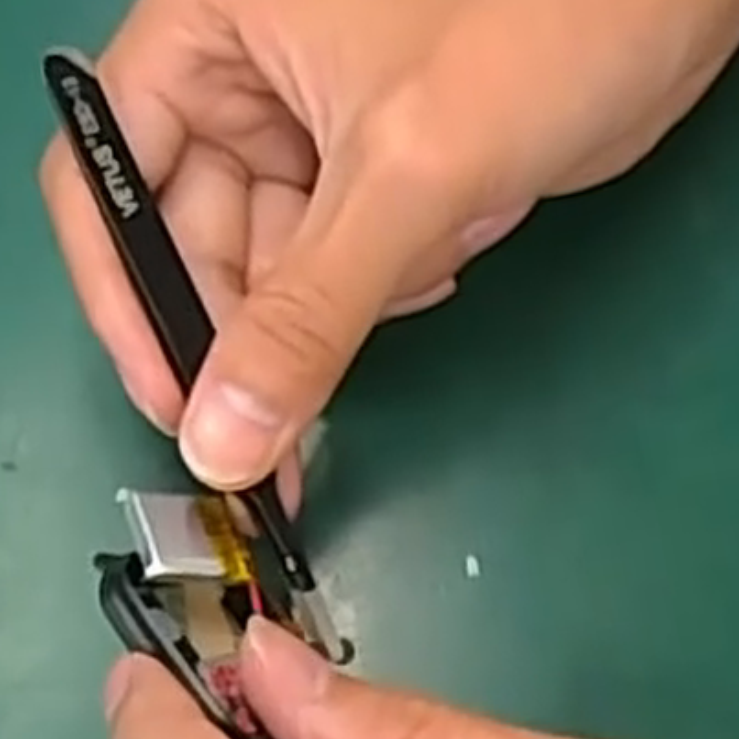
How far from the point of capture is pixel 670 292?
324 mm

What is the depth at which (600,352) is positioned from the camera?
0.32m

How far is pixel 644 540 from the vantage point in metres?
0.30

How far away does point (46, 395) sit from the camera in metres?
0.31

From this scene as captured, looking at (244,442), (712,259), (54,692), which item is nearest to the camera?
(244,442)

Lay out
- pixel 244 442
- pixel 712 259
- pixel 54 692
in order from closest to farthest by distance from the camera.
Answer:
pixel 244 442
pixel 54 692
pixel 712 259

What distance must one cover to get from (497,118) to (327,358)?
0.162ft

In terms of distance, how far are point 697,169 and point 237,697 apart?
0.553 feet

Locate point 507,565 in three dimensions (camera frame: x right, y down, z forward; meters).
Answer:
(0.028, 0.040, 0.300)

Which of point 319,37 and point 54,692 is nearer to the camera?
point 319,37

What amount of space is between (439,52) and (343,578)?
0.358 feet

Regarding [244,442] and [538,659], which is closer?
[244,442]

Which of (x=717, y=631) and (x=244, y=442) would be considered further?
(x=717, y=631)

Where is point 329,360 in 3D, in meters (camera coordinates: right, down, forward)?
(-0.007, -0.002, 0.250)

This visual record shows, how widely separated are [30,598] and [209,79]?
0.11 m

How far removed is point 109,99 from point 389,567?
0.11 meters

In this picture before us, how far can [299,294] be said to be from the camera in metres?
0.25

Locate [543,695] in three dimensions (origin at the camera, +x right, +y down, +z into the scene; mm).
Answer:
(35, 66, 295)

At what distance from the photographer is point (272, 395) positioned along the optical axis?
0.25 metres

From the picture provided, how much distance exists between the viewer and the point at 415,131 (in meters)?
0.24

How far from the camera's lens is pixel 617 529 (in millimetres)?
305

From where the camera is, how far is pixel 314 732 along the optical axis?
0.23 metres
